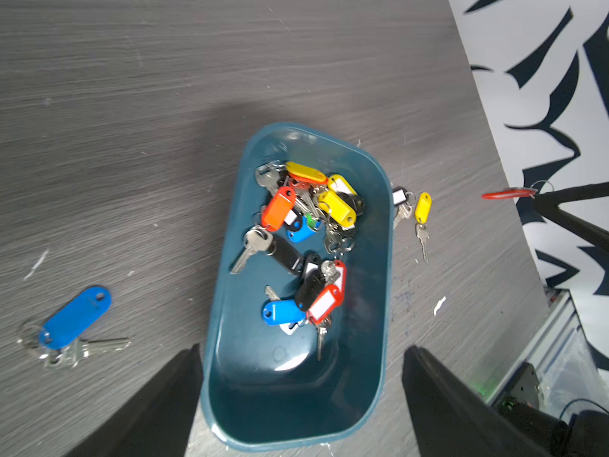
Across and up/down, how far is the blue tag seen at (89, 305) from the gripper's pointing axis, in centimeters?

left 16.4 centimeters / down 5.9 centimeters

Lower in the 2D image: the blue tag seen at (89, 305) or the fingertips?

the fingertips

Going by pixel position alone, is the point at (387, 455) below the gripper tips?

yes

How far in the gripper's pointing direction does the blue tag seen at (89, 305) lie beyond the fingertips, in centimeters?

8.9 centimeters

